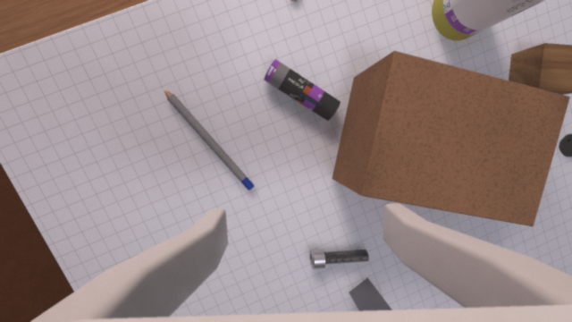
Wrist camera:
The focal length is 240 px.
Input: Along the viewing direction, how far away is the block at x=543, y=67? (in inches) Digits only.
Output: 8.6
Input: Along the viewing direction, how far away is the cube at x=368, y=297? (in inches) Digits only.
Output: 9.1
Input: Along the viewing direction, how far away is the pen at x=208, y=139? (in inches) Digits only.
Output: 8.4
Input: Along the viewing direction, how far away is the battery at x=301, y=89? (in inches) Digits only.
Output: 8.1
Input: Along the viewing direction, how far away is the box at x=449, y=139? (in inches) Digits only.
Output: 6.6
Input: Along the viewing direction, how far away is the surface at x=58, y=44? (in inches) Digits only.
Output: 7.9
